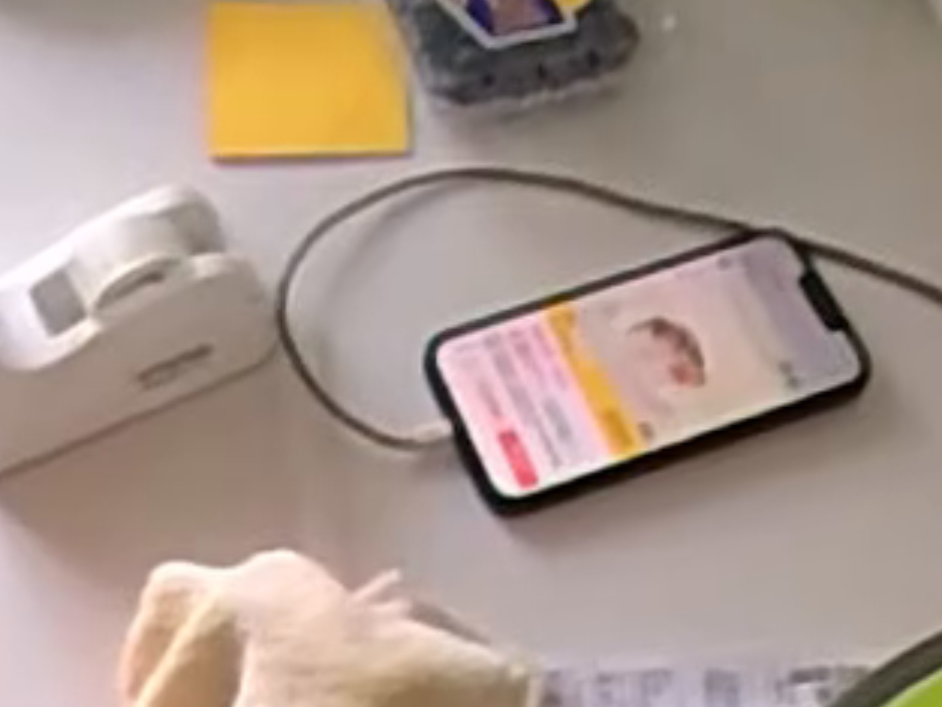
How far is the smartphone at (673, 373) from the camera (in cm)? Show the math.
Edge pixels: (449, 435), (836, 298)
Physical span across the view ≈ 14.5 cm
Apparent span = √((836 − 449)² + (435 − 298)²) = 411 px
Focal length ≈ 2010 px
Distance from the camera = focal length × physical span / apparent span = 2010 × 14.5 / 411 = 70.9 cm
